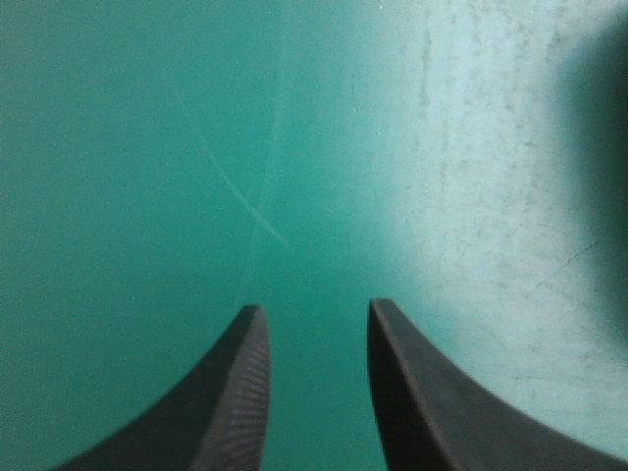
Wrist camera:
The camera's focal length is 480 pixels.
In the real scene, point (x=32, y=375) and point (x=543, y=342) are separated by 23.4 cm, point to point.
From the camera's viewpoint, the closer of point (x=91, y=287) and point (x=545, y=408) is point (x=545, y=408).
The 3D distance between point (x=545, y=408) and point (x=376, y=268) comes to 8.9 cm.
